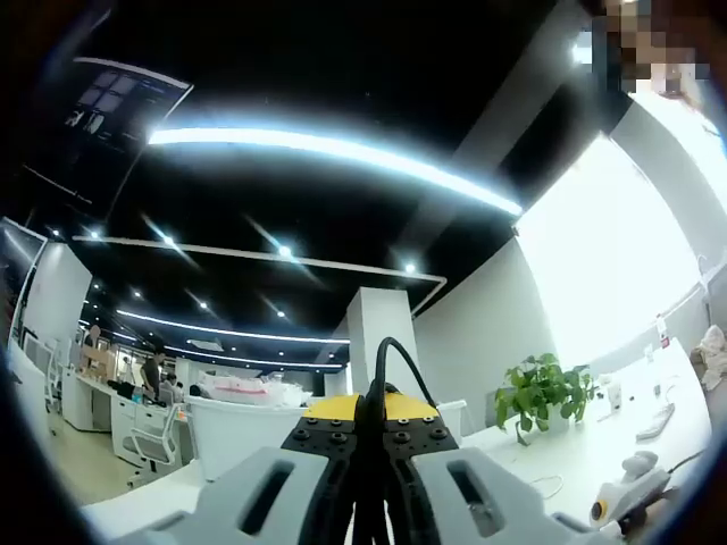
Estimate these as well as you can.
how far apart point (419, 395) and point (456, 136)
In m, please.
2.94
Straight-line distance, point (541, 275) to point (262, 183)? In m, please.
3.14
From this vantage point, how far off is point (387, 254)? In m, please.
3.21
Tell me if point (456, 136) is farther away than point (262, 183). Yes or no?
No.
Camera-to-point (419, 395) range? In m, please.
2.74
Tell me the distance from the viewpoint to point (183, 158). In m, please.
1.62
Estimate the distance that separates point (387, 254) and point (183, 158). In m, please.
2.79
